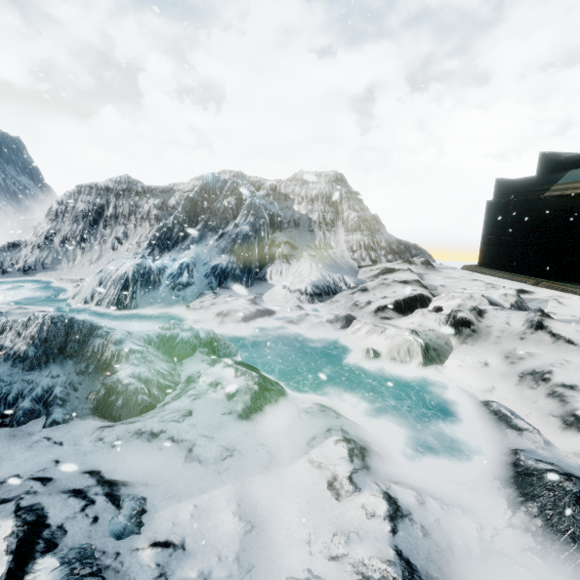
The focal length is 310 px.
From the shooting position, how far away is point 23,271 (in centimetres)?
1400

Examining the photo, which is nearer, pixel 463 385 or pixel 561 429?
pixel 561 429

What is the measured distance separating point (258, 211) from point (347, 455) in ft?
41.5

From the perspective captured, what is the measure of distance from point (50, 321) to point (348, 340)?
601 cm

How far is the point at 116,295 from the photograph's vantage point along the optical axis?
9548 millimetres

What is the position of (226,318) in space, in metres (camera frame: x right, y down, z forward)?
(-1.79, 0.79, 8.66)

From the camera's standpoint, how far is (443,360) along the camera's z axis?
21.1 ft

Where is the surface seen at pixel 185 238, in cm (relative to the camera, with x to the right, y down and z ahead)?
(-487, -239, 1423)

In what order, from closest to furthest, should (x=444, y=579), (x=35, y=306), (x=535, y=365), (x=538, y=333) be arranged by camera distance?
(x=444, y=579)
(x=535, y=365)
(x=538, y=333)
(x=35, y=306)

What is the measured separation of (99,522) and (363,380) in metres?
4.74

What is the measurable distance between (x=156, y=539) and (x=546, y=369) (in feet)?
19.2

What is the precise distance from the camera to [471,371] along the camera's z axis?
593 centimetres

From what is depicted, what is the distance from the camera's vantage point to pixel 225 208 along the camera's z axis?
50.7ft

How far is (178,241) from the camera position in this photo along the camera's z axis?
14.1m

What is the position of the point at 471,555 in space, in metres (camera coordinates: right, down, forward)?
(1.61, 2.36, 2.91)

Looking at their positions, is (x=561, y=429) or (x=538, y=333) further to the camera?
(x=538, y=333)

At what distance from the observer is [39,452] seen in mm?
3561

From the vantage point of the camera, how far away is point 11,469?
3295 millimetres

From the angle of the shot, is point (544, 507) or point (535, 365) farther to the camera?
point (535, 365)

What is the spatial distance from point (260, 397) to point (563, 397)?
436 cm

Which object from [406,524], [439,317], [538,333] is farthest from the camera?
[439,317]

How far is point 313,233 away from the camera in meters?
15.7

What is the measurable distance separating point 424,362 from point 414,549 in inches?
154
